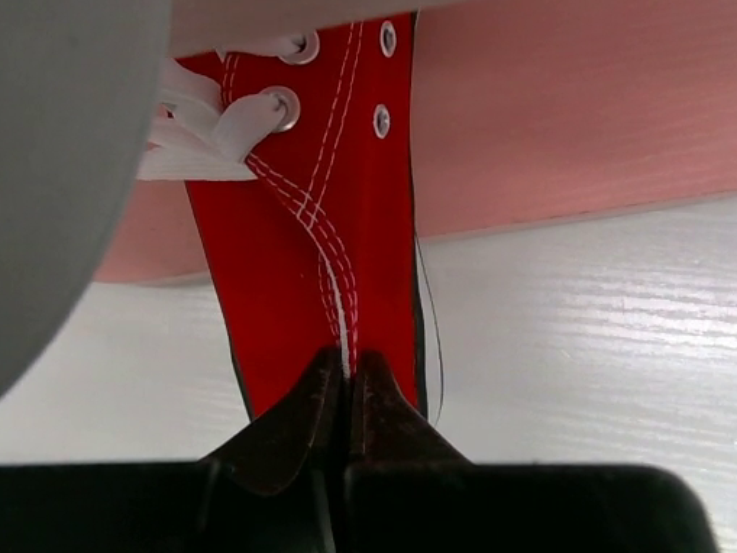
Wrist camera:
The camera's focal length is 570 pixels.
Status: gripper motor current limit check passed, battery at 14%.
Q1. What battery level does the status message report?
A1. The status message reports a battery level of 14%.

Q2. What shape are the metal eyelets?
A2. The metal eyelets are round rings.

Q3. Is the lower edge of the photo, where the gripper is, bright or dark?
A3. The gripper area is very dark, with little detail visible on it.

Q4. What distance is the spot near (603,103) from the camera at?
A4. 195 millimetres

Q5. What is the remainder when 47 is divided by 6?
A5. The remainder is 5, because 6 times 7 is 42 and 47 minus 42 is 5.

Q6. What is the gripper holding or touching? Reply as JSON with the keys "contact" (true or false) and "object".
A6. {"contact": true, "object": "red fabric with pale stitching"}

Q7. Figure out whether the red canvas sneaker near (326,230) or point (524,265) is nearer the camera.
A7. The red canvas sneaker near (326,230)

